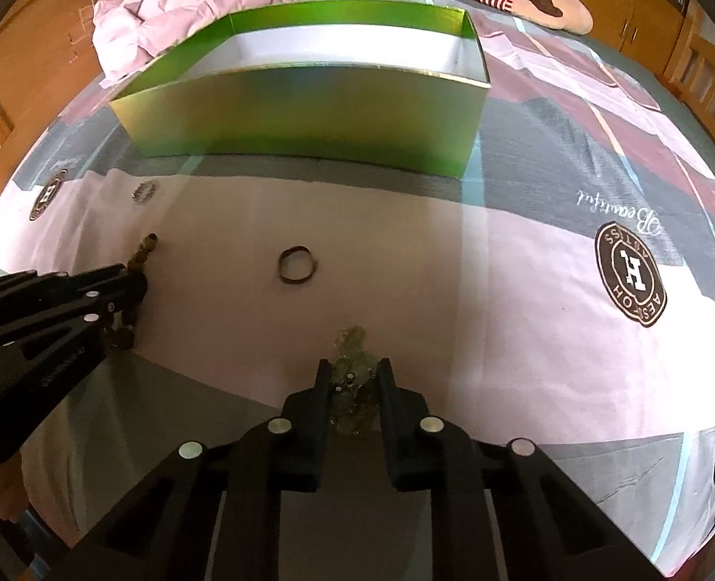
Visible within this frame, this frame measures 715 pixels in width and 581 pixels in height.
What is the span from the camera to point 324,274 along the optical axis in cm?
15.2

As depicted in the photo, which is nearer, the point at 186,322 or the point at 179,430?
the point at 179,430

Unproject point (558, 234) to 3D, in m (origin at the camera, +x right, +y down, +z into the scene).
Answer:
(0.129, -0.036, 0.159)

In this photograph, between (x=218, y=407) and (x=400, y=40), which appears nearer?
(x=218, y=407)

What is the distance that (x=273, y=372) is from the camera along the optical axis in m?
0.13

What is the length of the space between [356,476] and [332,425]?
0.03 metres

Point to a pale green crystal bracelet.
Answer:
(352, 365)

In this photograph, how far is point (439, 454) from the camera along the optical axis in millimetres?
68

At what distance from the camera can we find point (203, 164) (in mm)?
193

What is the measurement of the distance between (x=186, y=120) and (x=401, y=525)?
27.2cm

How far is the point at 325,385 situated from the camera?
0.10 m

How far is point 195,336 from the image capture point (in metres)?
0.14

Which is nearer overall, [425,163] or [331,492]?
[331,492]

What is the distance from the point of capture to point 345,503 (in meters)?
0.11

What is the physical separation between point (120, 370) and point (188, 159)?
6.54 inches

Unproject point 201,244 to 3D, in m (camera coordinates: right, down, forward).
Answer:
(-0.094, -0.028, 0.163)

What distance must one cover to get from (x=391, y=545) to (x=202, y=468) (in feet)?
0.32

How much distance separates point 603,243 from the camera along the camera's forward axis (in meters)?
0.16
